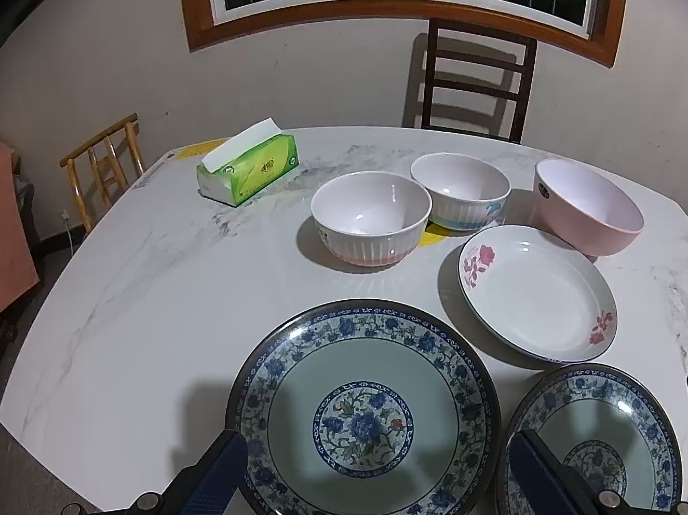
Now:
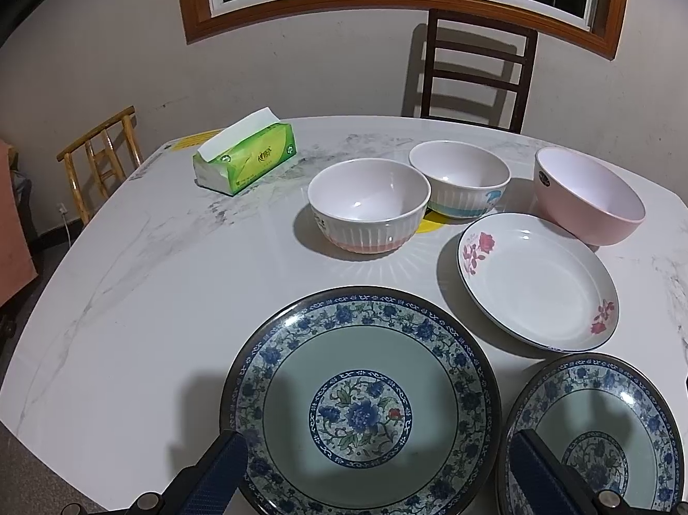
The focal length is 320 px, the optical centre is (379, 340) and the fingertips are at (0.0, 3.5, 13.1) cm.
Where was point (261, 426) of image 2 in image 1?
[265, 436]
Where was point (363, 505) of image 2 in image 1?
[365, 514]
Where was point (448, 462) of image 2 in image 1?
[449, 472]
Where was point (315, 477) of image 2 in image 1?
[318, 486]
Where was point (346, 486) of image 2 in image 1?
[349, 495]
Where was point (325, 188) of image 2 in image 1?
[328, 201]
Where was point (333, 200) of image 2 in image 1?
[335, 213]
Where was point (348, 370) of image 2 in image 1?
[351, 381]
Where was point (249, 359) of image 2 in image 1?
[254, 370]
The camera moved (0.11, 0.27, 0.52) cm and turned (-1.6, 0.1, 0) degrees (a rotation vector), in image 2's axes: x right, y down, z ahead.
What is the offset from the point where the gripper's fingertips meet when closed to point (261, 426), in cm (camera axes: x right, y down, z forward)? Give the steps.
Match in image 1: (265, 436)
Lens distortion: small
Corrected for the turn = (265, 436) rotated by (1.6, -0.1, 0) degrees = (265, 426)
Disparity in x = 265 - 261 = 4 px, too small to triangulate
Depth ≈ 21.2 cm
Right of the camera ≈ -8.5 cm
Down from the camera ≈ 6.1 cm
From the fingertips = (right, down, depth) - fingertips = (-8.5, 6.1, 21.2) - (0.0, 3.5, 13.1) = (-8.5, 2.6, 8.1) cm
Would closing now pinch that exact spot? no
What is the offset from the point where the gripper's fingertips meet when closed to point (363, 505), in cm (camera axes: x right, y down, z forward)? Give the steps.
Match in image 1: (365, 514)
Lens distortion: too large to triangulate
Depth ≈ 18.6 cm
Right of the camera ≈ -1.1 cm
Down from the camera ≈ 10.7 cm
From the fingertips = (right, down, depth) - fingertips = (-1.1, 10.7, 18.6) - (0.0, 3.5, 13.1) = (-1.1, 7.2, 5.5) cm
Would closing now pinch that exact spot? no
